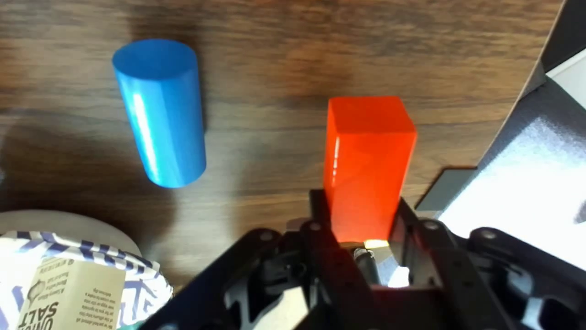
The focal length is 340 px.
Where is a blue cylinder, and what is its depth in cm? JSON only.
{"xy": [155, 62], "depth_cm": 12.3}
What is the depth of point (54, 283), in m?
0.208
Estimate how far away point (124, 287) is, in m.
0.257
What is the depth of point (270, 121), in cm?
17.6
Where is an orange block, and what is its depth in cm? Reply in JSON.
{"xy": [371, 136], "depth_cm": 11.7}
